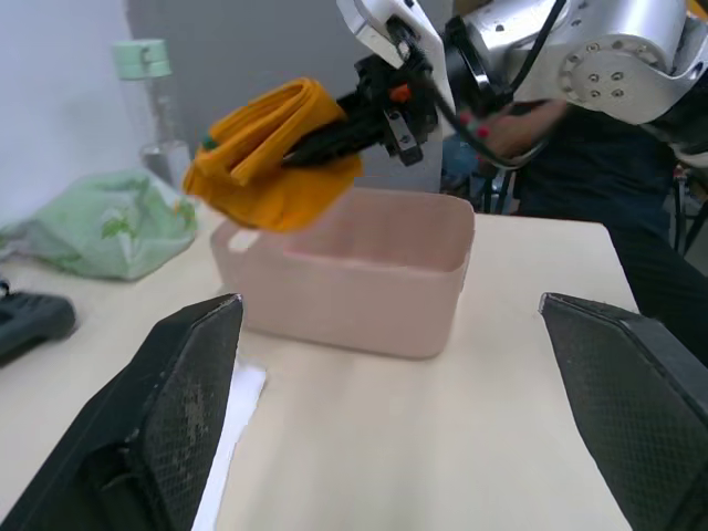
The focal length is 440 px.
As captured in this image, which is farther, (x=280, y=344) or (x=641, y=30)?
(x=280, y=344)

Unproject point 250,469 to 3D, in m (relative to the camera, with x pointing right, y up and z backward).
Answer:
(-0.071, -0.143, -0.304)

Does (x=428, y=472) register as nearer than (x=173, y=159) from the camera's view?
Yes

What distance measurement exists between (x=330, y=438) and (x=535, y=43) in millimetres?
297

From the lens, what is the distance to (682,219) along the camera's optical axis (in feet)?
3.896

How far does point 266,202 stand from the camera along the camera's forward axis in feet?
0.894

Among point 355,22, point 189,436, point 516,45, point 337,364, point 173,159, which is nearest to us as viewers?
point 189,436

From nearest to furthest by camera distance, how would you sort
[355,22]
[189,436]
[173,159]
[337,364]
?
[189,436] < [355,22] < [337,364] < [173,159]

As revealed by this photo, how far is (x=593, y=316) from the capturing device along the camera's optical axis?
78 millimetres

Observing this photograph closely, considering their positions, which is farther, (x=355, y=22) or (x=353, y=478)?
(x=353, y=478)

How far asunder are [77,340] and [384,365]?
1.008 feet

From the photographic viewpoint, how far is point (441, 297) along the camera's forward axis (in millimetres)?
338

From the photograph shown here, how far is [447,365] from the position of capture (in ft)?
1.242

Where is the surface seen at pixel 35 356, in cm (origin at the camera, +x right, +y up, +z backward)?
(-30.4, -8.9, -41.7)

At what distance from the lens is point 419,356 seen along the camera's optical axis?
14.78 inches

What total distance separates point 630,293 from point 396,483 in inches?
13.09

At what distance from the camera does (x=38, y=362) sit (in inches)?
16.18

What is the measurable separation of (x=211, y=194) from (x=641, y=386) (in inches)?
9.50

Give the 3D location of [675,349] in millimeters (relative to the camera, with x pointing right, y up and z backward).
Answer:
(50, -13, -67)

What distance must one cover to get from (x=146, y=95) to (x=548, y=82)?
51.4 cm

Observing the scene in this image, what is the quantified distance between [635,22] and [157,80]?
0.555m

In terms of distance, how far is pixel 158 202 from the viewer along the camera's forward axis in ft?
1.826

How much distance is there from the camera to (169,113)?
62.2cm
